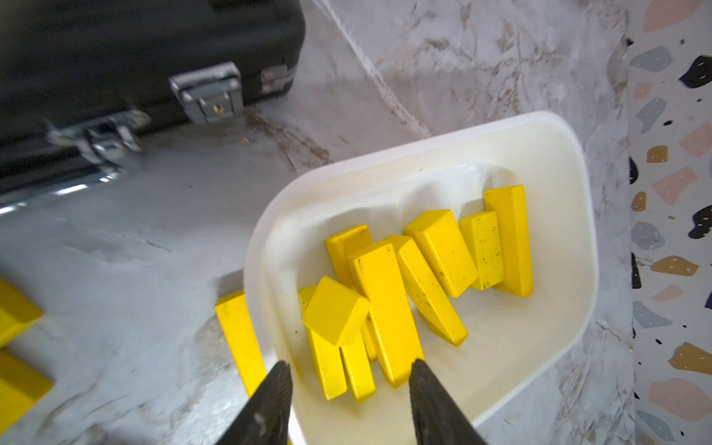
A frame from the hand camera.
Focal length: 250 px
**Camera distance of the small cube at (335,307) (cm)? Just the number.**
13.8

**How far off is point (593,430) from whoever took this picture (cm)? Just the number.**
32.5

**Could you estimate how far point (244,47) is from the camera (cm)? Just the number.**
10.5

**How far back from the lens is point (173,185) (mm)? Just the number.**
147

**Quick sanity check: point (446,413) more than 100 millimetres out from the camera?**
nope

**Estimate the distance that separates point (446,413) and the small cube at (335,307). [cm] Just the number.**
8.0

